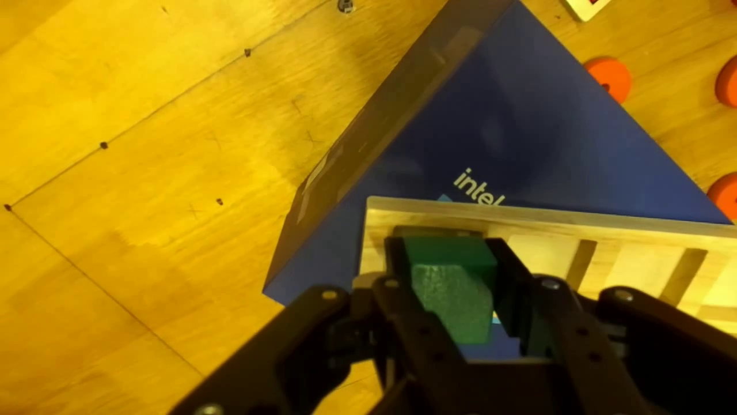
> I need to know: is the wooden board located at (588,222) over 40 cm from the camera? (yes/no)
No
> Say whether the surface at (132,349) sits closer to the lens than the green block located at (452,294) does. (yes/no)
No
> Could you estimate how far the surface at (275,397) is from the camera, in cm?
~8.6 cm
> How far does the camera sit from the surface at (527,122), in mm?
~170 mm
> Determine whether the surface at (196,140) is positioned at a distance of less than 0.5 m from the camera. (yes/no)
Yes
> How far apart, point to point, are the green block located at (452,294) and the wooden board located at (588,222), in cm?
~7.8 cm
